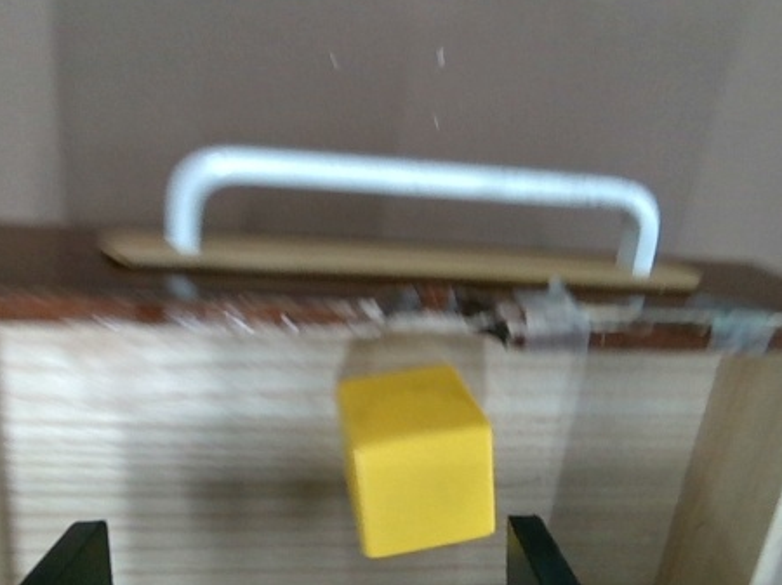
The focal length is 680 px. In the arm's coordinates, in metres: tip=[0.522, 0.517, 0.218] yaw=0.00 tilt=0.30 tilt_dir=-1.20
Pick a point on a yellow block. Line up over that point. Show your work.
Yellow block: pixel (417, 446)
Going straight down, the gripper lands at: (294, 342)
Offset right in the image ≈ 0.037 m
Offset up in the image ≈ -0.015 m
Image right, in the arm's axes = (cos(yaw), sin(yaw)) = (cos(0.00), sin(0.00)) = (1.000, 0.000)
Image up, in the arm's axes = (-sin(yaw), cos(yaw)) = (0.000, 1.000)
Move = offset right × image right + offset up × image up = 0.037 × (1.000, 0.000) + (-0.015) × (0.000, 1.000) = (0.037, -0.015) m
New position = tip + move = (0.522, 0.517) + (0.037, -0.015) = (0.559, 0.502) m
Length of the move = √(0.037² + (-0.015)²) = 0.040 m
Lined up already (within 0.02 m)? 0.040 ≥ 0.02, so no
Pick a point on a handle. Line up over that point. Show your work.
Handle: pixel (225, 165)
Going straight down, the gripper lands at: (294, 342)
Offset right in the image ≈ -0.019 m
Offset up in the image ≈ 0.073 m
Image right, in the arm's axes = (cos(yaw), sin(yaw)) = (cos(0.00), sin(0.00)) = (1.000, 0.000)
Image up, in the arm's axes = (-sin(yaw), cos(yaw)) = (0.000, 1.000)
Move = offset right × image right + offset up × image up = -0.019 × (1.000, 0.000) + 0.073 × (0.000, 1.000) = (-0.019, 0.073) m
New position = tip + move = (0.522, 0.517) + (-0.019, 0.073) = (0.503, 0.590) m
Length of the move = √((-0.019)² + 0.073²) = 0.075 m
Lined up already (within 0.02 m)? 0.075 ≥ 0.02, so no
